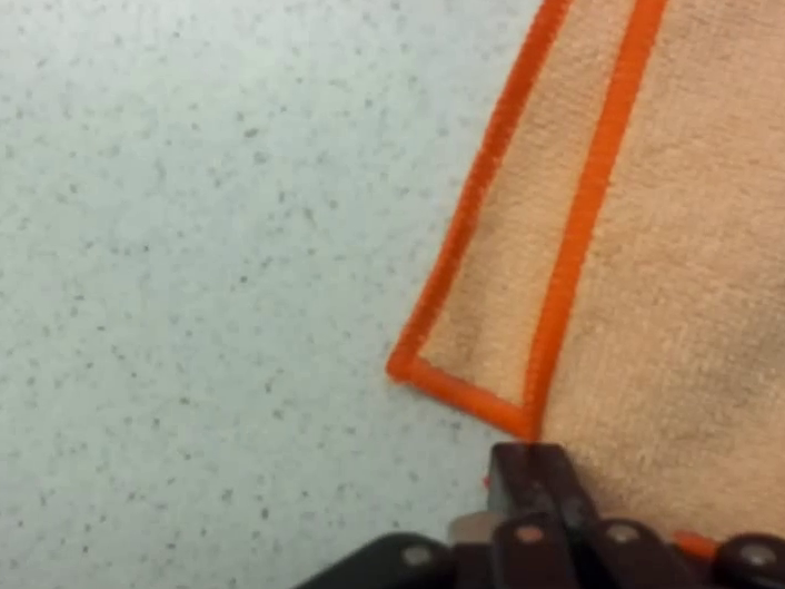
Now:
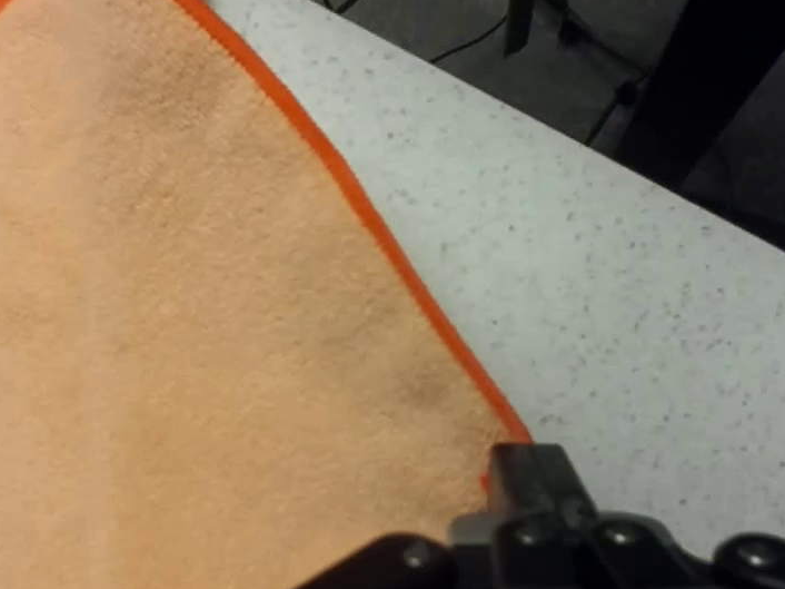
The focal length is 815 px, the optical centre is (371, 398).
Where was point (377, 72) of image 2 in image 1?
out of view
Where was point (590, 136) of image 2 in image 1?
out of view
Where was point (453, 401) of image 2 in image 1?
out of view
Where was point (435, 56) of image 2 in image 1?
out of view
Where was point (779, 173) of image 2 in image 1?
out of view
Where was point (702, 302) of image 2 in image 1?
out of view
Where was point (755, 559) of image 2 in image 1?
on the gripper
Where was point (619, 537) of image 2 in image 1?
on the gripper
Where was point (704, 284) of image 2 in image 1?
out of view
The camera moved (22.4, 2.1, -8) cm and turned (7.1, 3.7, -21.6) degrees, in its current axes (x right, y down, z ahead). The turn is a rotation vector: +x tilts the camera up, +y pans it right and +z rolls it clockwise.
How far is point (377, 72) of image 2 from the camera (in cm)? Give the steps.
In image 1: out of view, so can't triangulate
Depth ≈ 24.3 cm
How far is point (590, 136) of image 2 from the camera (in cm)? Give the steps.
In image 1: out of view, so can't triangulate
Depth ≈ 105.6 cm
